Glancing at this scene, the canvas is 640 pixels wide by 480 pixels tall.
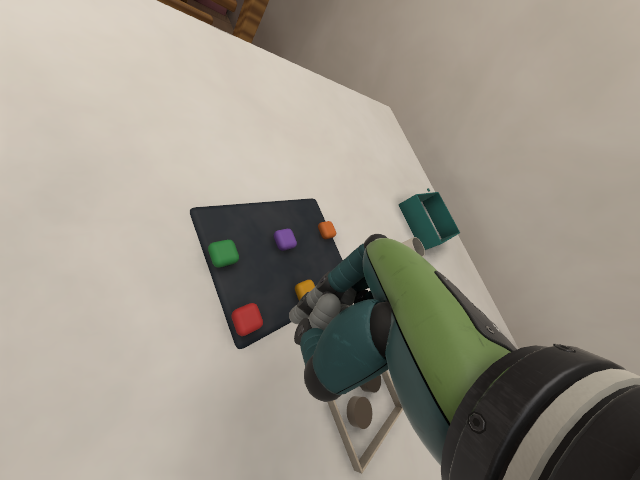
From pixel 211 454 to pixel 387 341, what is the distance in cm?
22.9

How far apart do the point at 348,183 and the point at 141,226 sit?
0.39 meters

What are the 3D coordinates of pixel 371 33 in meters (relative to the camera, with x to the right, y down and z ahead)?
(0.234, -0.937, 1.057)

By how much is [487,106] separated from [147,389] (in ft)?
3.73

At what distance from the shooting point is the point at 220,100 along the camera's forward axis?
0.38m

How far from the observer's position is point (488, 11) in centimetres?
77.7

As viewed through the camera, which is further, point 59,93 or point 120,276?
point 59,93

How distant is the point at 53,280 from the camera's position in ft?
0.62

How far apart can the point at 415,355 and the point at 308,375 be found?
62mm

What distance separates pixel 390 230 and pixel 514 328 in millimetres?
753

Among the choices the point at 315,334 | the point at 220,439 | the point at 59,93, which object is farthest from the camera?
the point at 59,93

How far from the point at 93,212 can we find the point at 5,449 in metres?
0.18

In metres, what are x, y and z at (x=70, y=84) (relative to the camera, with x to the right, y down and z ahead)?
(-0.269, -0.168, 0.251)

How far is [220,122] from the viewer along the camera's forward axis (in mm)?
359

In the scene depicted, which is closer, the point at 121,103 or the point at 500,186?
the point at 121,103

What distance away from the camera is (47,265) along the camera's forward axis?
7.46 inches

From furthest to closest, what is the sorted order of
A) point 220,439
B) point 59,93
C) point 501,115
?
point 501,115, point 59,93, point 220,439

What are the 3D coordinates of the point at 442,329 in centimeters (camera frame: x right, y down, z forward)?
(3.9, 2.9, 7.4)

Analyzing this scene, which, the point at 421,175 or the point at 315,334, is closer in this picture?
the point at 315,334

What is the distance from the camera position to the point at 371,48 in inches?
42.09

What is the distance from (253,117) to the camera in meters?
0.41

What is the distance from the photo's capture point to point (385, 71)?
1044 millimetres

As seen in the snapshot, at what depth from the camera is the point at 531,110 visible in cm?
74.9
